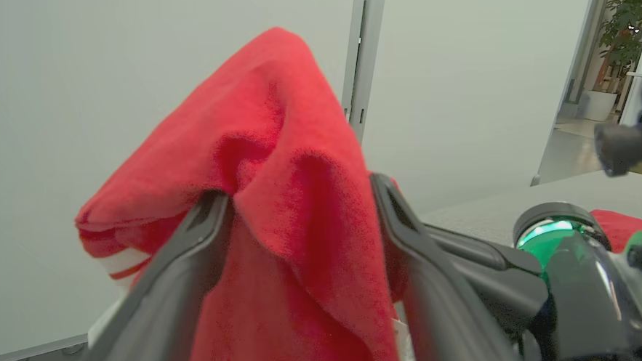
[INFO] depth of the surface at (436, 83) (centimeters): 92.1
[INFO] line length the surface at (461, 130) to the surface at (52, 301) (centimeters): 105.5
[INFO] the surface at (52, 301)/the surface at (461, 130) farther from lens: surface at (461, 130)
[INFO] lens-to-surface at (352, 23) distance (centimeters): 71.5
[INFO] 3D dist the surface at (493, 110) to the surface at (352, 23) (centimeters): 61.2
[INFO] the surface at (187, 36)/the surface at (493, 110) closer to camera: surface at (187, 36)
